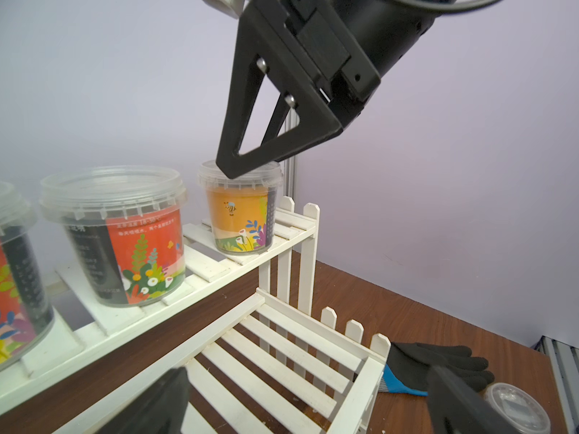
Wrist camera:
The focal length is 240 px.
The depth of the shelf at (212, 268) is 18.7 cm.
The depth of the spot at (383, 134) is 60.4 cm.
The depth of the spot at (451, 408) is 7.0 cm.
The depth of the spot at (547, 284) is 47.0 cm.
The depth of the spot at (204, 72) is 53.6 cm.
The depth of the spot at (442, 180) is 54.8 cm.
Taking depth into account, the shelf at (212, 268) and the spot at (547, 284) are 66.3 cm apart.
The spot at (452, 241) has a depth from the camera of 55.9 cm.
